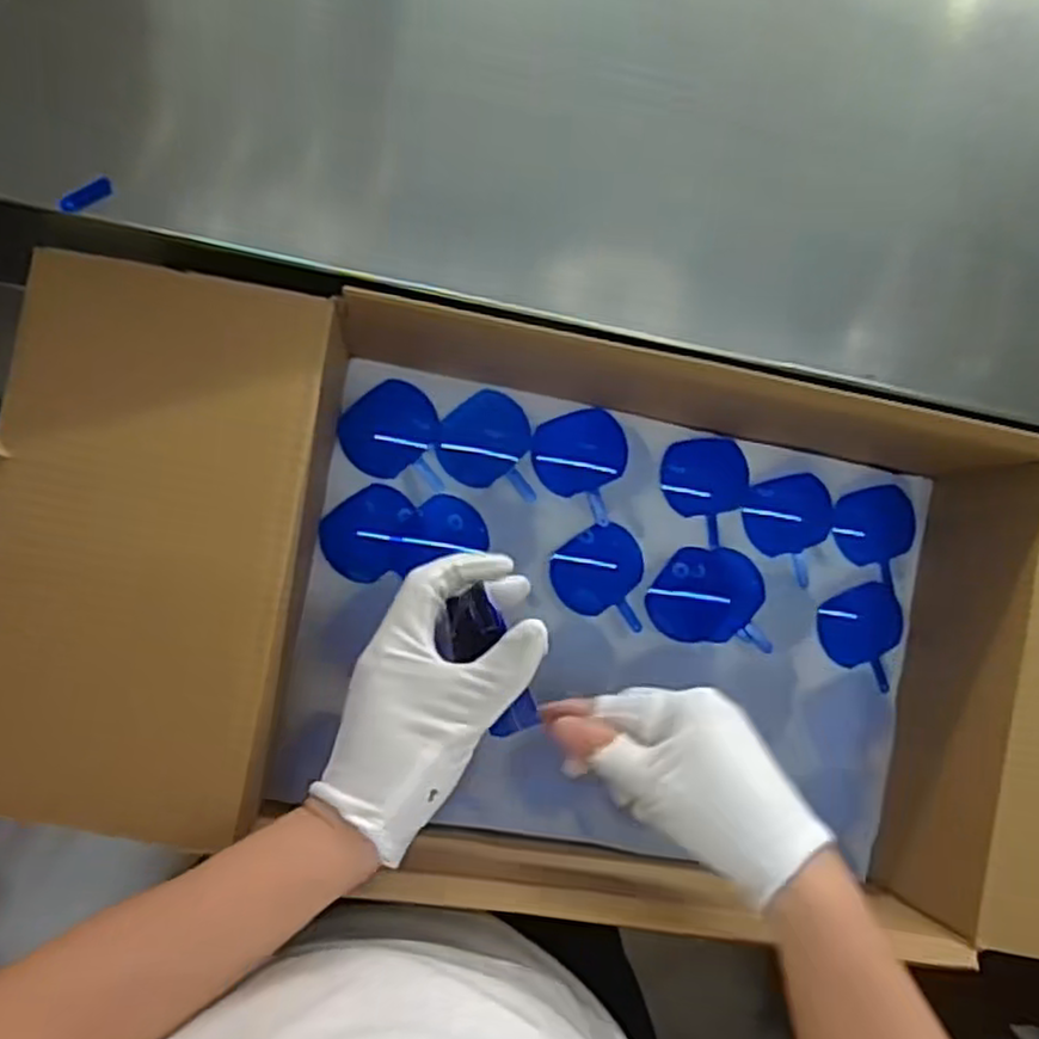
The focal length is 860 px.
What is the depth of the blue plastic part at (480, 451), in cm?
53.6
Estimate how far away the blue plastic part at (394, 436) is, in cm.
52.9
